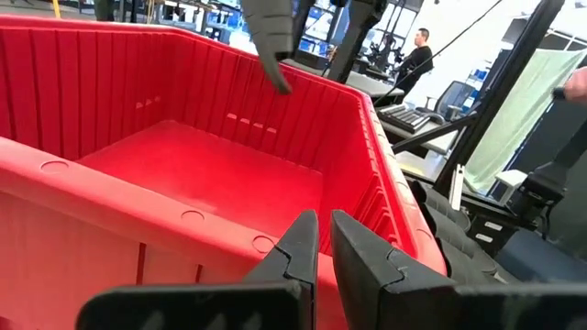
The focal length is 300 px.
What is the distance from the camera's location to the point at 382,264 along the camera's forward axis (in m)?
0.066

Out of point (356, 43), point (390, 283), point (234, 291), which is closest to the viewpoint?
point (234, 291)

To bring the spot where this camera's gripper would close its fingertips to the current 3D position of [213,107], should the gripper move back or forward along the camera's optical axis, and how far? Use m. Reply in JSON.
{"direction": "forward", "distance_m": 0.414}

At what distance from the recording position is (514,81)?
0.680 metres

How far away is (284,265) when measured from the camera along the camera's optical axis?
0.065 m

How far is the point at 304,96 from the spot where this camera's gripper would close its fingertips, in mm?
382

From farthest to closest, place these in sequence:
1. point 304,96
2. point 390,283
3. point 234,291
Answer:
point 304,96 → point 390,283 → point 234,291

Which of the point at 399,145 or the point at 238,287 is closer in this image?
the point at 238,287

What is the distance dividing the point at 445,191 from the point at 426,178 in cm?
7.5

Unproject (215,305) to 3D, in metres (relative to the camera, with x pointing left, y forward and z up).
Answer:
(0.010, 0.035, -0.016)

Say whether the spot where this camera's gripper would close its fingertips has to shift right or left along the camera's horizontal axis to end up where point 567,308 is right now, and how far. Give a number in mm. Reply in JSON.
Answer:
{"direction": "right", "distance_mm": 23}

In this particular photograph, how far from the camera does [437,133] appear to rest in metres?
0.766

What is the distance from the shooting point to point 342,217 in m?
0.097

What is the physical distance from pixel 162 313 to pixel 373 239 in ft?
0.187

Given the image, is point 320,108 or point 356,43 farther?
point 356,43

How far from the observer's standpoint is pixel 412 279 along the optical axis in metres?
0.059

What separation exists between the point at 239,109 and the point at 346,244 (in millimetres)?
449

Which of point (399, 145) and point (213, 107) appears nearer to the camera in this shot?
point (213, 107)

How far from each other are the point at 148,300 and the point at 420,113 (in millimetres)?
1545

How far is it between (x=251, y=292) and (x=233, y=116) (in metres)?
0.495

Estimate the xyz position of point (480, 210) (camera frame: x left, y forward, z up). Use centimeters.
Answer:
(-50.9, 81.4, -11.7)

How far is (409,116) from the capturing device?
4.083ft

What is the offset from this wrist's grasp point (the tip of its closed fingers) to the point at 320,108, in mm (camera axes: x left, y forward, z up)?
(-29, 360, 113)

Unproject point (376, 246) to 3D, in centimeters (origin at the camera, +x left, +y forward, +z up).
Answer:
(-2.0, 7.5, -2.0)

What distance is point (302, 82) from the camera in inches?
18.13

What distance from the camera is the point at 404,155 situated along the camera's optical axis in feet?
3.332

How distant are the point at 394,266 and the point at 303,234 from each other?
1.04 inches
